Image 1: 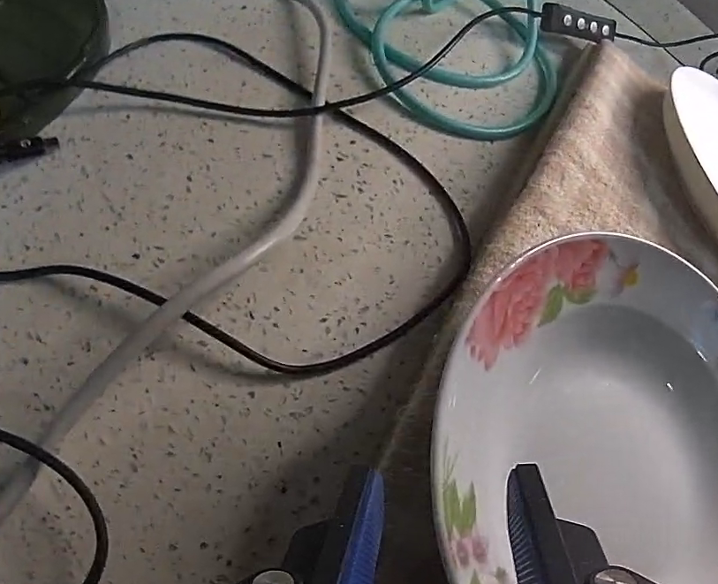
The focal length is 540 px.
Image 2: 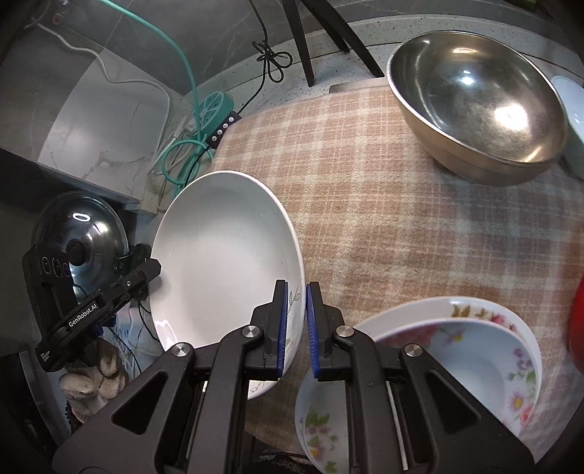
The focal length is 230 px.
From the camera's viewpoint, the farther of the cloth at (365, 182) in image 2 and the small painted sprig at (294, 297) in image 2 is the cloth.
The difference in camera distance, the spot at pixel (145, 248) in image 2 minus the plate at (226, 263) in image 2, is 248 millimetres.
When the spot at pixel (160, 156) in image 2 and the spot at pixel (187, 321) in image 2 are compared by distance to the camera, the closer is the spot at pixel (187, 321) in image 2.
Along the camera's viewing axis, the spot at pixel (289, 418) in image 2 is 169 millimetres out.
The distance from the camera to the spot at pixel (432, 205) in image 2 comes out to 151 millimetres.
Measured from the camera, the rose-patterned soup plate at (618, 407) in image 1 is 191 millimetres away.
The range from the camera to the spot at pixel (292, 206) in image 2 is 218 millimetres.
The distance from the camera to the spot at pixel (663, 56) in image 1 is 420 millimetres.
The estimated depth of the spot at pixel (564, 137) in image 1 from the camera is 239 millimetres.
